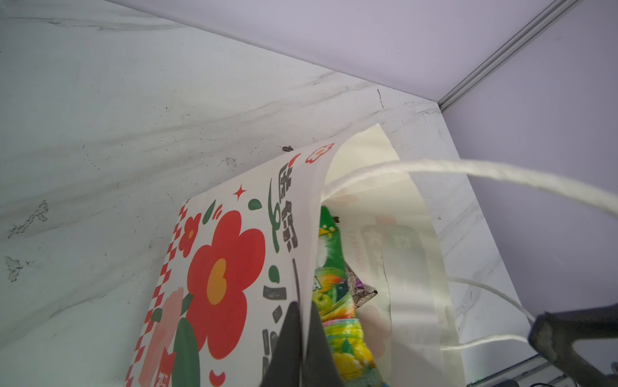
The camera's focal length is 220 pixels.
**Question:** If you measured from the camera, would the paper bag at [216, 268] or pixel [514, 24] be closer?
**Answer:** The paper bag at [216, 268].

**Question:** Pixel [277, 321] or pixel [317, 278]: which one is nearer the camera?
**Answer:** Pixel [277, 321].

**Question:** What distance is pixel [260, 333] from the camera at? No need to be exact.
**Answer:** 0.11 meters.

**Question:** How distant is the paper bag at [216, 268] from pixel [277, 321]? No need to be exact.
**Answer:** 0.09 meters.

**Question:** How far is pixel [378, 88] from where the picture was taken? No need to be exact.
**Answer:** 0.68 meters.

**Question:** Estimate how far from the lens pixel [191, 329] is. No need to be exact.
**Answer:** 0.16 meters.

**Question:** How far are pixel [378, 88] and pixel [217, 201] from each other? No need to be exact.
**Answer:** 0.63 meters.

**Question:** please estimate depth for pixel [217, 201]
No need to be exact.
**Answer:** 0.21 meters.

